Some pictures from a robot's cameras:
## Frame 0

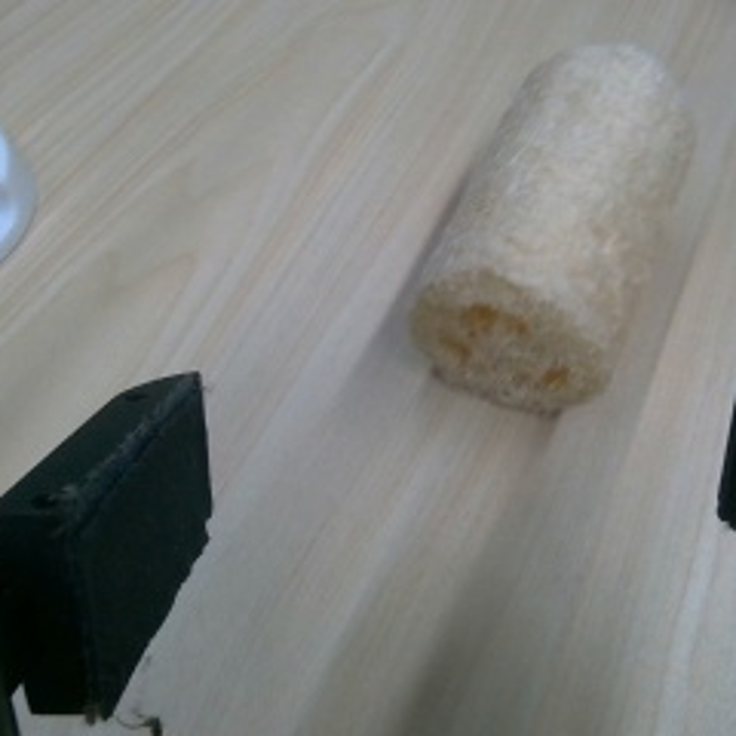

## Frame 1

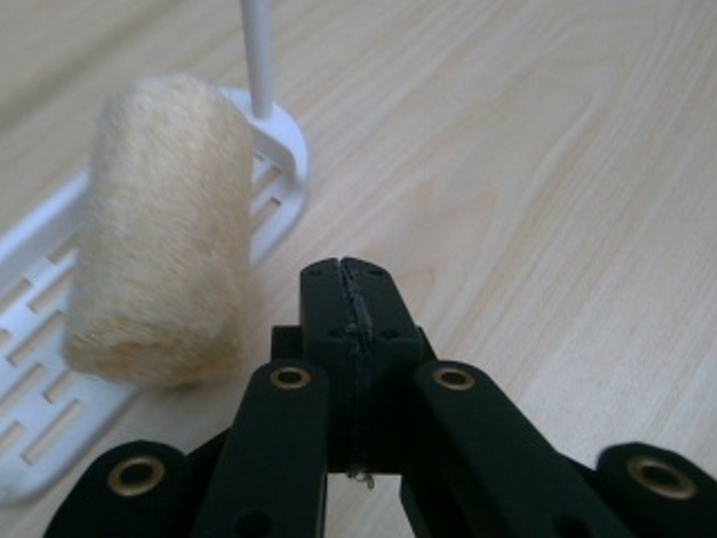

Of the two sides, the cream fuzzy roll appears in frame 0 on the right.
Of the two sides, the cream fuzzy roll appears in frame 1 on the left.
